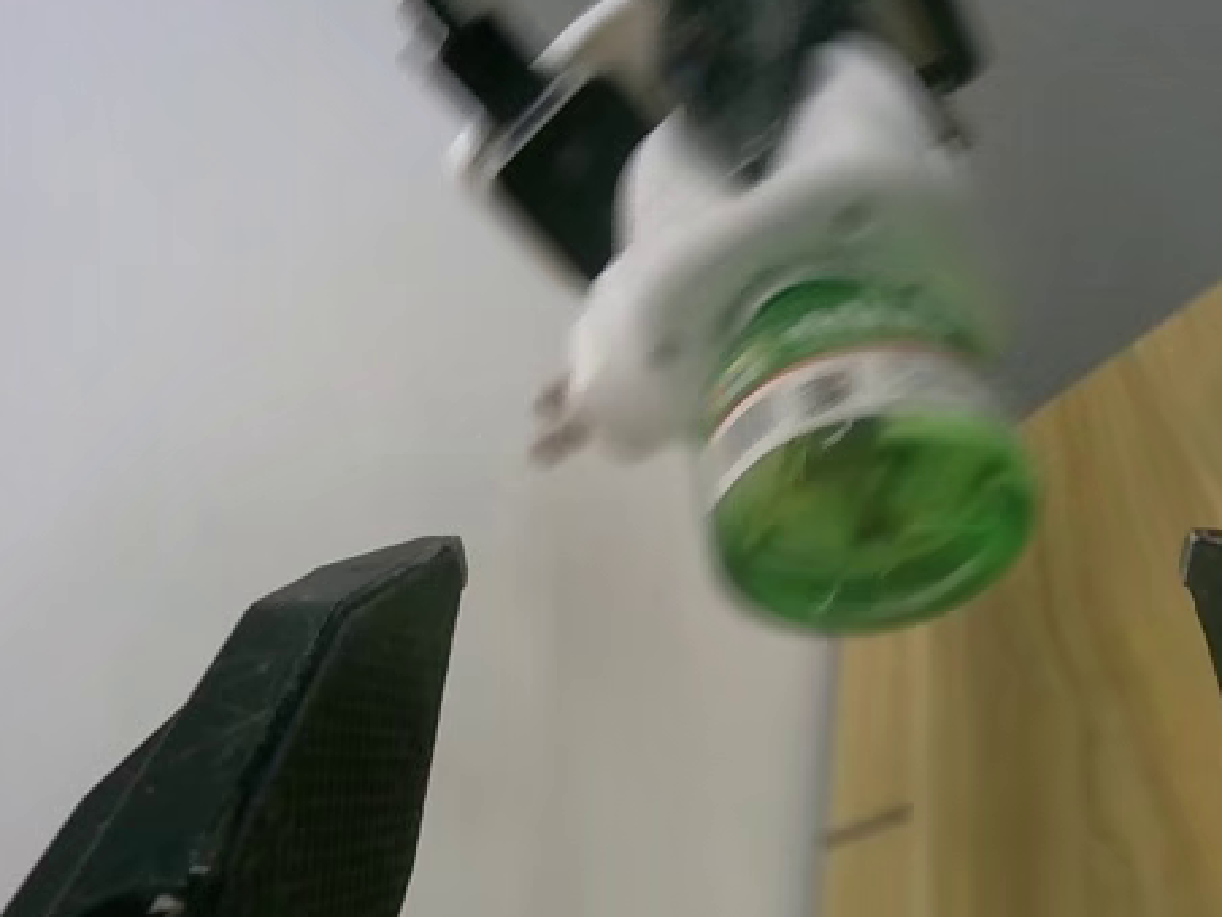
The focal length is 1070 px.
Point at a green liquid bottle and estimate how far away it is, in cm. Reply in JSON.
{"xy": [815, 398], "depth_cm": 12.4}
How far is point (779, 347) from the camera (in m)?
0.133
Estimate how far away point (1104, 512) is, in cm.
46.0
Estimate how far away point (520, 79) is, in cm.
23.3
